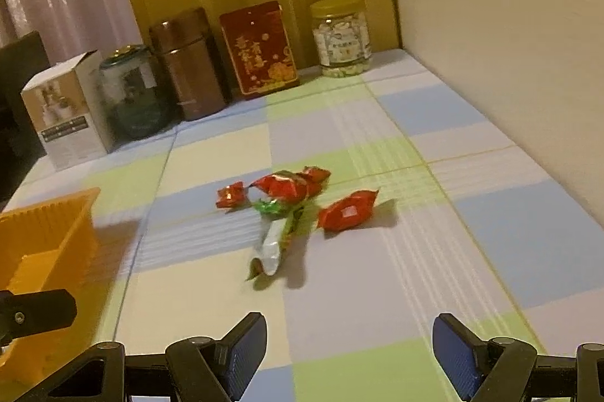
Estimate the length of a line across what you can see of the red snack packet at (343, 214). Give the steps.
True size ≈ 5.9 cm
Edges: (320, 227), (376, 197)
Size in pixels = √((376 - 320)² + (227 - 197)²) = 64 px
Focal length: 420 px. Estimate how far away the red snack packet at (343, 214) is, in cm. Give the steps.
Depth = focal length · true size / size in pixels = 420 · 5.9 / 64 = 38.7 cm
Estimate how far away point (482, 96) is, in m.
0.538
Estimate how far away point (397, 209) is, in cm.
41.4
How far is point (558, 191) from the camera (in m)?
0.388
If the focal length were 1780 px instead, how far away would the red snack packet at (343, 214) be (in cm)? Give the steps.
Depth = focal length · true size / size in pixels = 1780 · 5.9 / 64 = 164.1 cm
